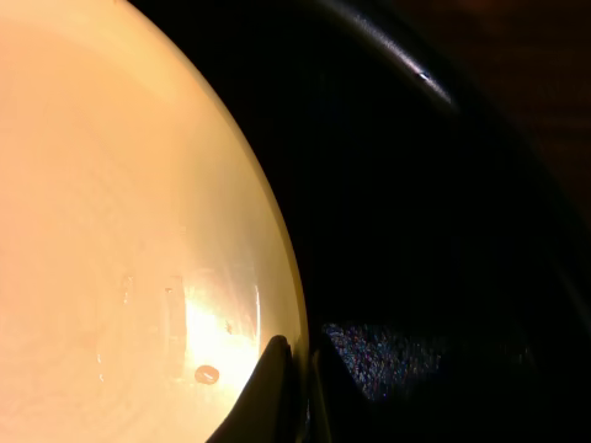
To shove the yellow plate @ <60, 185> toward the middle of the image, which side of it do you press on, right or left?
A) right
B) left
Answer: B
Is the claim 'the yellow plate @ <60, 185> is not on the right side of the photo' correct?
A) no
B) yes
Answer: B
